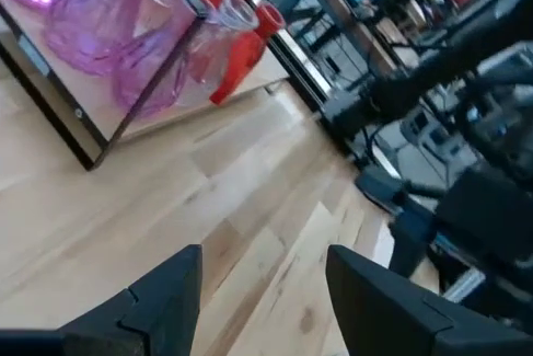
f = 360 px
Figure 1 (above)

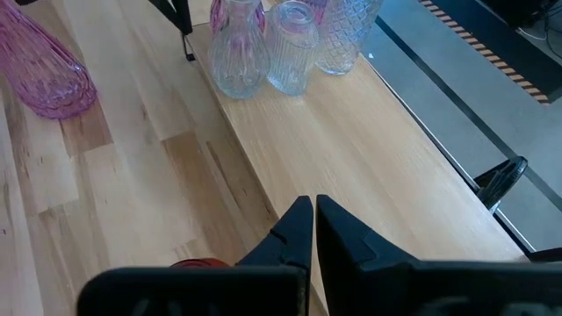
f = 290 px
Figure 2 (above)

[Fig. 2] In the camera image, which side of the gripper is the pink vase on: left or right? left
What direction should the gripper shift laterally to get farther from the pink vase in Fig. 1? right
